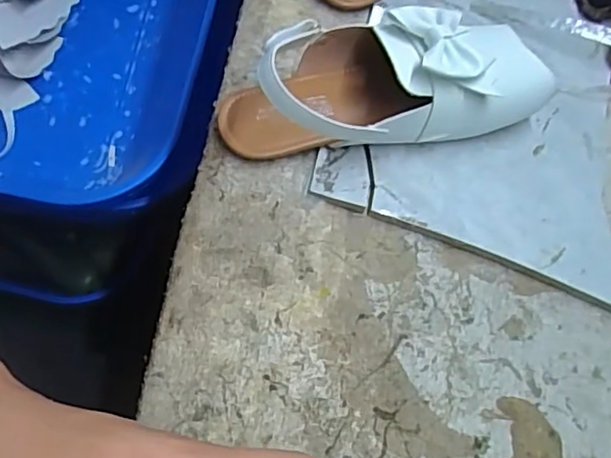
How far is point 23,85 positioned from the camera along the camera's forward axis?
808mm

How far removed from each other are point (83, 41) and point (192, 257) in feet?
2.073

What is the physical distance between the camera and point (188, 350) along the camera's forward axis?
33.1 cm

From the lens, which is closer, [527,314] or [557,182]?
[527,314]

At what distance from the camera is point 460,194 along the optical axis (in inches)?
15.96

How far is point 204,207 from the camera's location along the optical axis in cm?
37.9

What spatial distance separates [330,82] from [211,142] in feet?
0.302

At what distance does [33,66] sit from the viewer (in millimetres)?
811

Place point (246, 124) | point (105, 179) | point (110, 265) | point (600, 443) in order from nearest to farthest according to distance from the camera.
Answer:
point (600, 443)
point (246, 124)
point (105, 179)
point (110, 265)

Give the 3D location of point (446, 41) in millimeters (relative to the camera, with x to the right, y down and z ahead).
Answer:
(81, -110, 375)

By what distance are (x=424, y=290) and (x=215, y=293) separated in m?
0.127

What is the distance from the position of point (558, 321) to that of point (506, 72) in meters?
0.156

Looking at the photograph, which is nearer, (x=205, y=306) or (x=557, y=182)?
(x=205, y=306)

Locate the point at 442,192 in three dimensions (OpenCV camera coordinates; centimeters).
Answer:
(8.7, -2.3, 40.5)

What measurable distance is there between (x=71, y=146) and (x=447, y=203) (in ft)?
1.905

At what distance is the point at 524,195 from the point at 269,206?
0.539 feet

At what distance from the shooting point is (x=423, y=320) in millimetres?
363

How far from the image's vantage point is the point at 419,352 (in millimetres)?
354

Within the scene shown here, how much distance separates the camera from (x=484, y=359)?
357 millimetres

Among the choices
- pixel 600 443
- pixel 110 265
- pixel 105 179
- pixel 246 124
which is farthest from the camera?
pixel 110 265

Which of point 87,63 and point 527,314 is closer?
point 527,314

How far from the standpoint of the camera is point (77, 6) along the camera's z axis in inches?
34.13

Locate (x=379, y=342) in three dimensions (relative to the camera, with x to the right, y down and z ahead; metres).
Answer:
(0.041, 0.066, 0.353)
